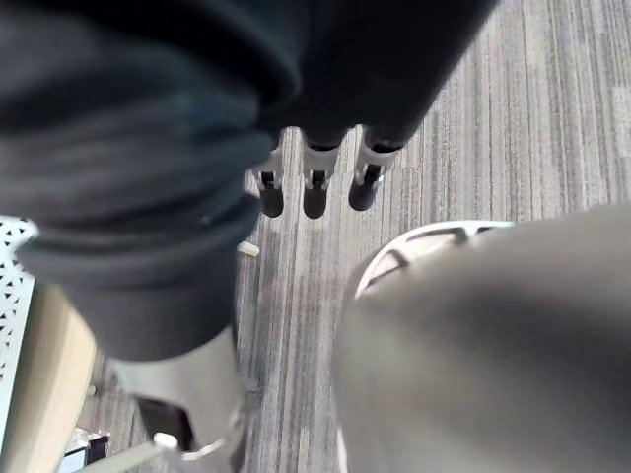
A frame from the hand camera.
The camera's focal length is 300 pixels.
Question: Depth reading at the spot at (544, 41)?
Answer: 54.3 centimeters.

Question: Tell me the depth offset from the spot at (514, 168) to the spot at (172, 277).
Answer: -47.0 centimeters, approximately.

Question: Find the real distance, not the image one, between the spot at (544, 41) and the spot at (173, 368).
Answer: Somewhere around 78.7 centimeters.

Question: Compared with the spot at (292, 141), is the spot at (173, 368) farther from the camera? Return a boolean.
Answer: False

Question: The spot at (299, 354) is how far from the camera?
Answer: Estimated at 57.7 centimeters.

